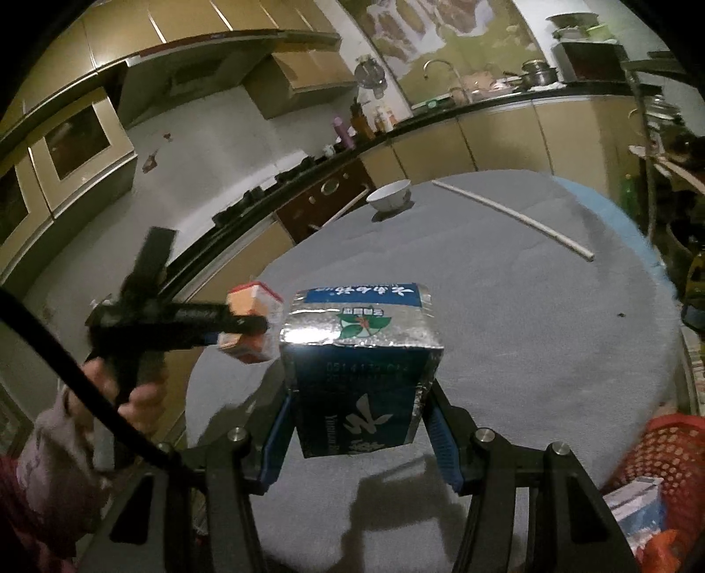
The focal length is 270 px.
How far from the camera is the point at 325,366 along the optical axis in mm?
87

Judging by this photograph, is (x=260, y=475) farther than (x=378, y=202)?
No

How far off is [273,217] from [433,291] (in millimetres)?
675

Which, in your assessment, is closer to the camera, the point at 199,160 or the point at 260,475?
the point at 260,475

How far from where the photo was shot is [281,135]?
1457 mm

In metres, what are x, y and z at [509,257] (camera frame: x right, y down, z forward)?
(0.196, -0.067, 0.301)

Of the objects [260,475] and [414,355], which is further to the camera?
[414,355]

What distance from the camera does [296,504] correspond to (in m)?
0.188

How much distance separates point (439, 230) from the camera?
0.442 metres

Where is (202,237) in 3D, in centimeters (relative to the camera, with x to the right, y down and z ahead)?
(-74.4, -35.5, 114.2)

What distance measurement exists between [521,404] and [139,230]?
1.384 m

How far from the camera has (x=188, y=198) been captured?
1069mm

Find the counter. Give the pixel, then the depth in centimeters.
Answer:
(506, 318), 23.7 centimeters

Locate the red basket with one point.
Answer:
(669,454)

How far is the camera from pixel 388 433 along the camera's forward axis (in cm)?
10.7

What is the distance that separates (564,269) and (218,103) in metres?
1.779

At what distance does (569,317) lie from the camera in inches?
7.64

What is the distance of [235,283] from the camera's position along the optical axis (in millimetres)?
729

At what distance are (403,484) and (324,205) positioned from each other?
0.983 m
